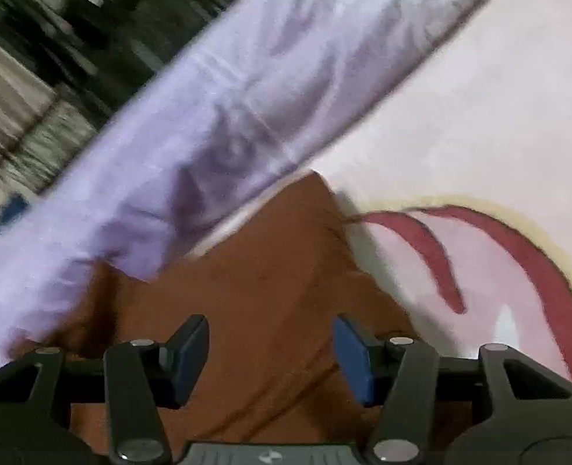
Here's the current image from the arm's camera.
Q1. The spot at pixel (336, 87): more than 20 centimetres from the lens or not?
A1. yep

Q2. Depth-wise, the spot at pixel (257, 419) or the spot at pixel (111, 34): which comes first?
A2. the spot at pixel (257, 419)

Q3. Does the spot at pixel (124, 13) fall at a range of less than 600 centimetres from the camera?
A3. yep

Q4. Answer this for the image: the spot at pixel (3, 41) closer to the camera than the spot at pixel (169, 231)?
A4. nope

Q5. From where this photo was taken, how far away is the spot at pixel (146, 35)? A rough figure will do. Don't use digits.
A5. two hundred eighty-five centimetres

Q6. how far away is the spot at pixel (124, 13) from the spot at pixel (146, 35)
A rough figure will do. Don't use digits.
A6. twenty-seven centimetres

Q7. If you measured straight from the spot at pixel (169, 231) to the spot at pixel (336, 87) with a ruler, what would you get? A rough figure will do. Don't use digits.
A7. twenty-one centimetres

